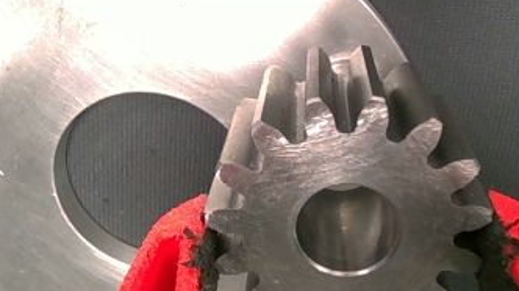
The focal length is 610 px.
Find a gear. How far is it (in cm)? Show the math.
Location: (343, 197)
Endpoints: (221, 160), (471, 229)
Size in the image = √((471 − 221)² + (229 − 160)²) = 259 px
Physical size ≈ 3.6 cm
Distance from the camera = focal length × physical size ÷ size in the image = 610 × 3.6 ÷ 259 = 8.5 cm
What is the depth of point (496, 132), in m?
0.14
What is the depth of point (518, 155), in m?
0.14
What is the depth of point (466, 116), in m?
0.14
